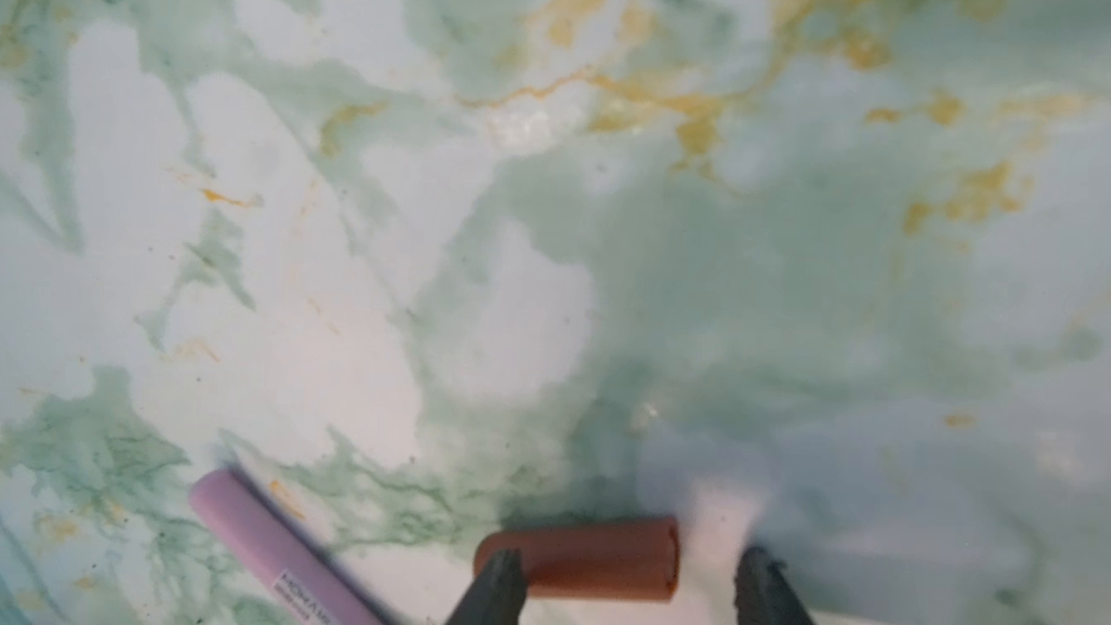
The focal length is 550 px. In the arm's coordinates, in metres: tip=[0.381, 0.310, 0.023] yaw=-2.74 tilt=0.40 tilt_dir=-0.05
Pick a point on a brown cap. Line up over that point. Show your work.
Brown cap: at (589, 558)
Spot straight below the gripper: (628, 562)
Gap right in the picture ≈ -0.007 m
Gap up in the picture ≈ -0.002 m
Picture right, in the arm's axes = (cos(yaw), sin(yaw)) = (cos(-2.74), sin(-2.74)) = (-0.920, -0.391)
Picture up, in the arm's axes = (-sin(yaw), cos(yaw)) = (0.391, -0.920)
Move = gap right × picture right + gap up × picture up = -0.007 × (-0.920, -0.391) + (-0.002) × (0.391, -0.920) = (0.006, 0.005) m
Goal = tip + move = (0.381, 0.310) + (0.006, 0.005) = (0.387, 0.315) m
Distance to move = √(0.006² + 0.005²) = 0.008 m
Lined up to begin with (within 0.02 m)? 0.008 < 0.02, so yes
